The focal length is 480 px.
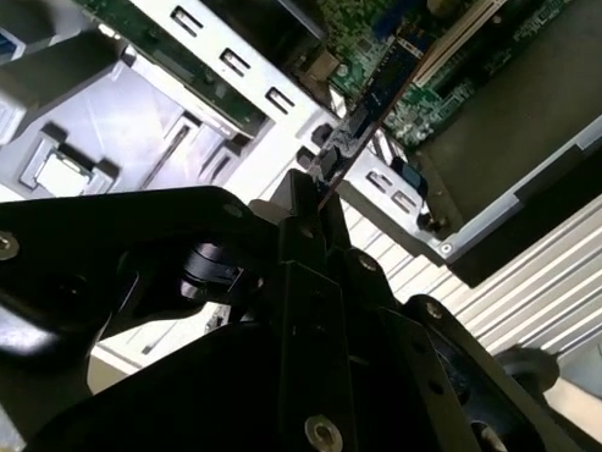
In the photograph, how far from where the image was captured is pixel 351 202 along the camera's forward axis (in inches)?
9.75

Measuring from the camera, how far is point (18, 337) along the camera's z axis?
6.5 centimetres

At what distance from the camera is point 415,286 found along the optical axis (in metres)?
0.446

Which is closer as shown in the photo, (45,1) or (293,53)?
(293,53)

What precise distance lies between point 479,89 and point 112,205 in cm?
30.9

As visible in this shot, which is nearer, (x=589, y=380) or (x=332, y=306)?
(x=332, y=306)

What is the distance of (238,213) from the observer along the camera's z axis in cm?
11.3

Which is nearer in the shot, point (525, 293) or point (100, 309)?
point (100, 309)

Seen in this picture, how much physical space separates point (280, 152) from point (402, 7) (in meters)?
0.136

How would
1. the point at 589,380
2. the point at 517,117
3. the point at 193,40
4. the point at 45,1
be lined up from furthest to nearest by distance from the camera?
the point at 589,380 → the point at 45,1 → the point at 517,117 → the point at 193,40

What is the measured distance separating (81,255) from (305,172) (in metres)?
0.090

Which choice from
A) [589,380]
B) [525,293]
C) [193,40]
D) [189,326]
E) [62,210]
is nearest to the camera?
[62,210]

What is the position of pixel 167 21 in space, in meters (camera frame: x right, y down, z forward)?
(-0.048, -0.074, 0.171)

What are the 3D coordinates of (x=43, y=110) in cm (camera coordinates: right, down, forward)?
(-13.5, -6.0, 24.6)

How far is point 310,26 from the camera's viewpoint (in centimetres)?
18.6

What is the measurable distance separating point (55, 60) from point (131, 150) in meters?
0.105

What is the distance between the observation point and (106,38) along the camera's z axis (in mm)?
330

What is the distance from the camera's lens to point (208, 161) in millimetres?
372

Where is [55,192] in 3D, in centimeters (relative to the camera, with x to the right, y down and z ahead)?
(-19.6, -2.7, 37.8)

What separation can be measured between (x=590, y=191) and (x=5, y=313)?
21.8 centimetres

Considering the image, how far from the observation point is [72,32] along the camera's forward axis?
32.7 centimetres

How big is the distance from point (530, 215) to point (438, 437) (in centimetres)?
16.9

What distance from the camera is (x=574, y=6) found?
308 mm
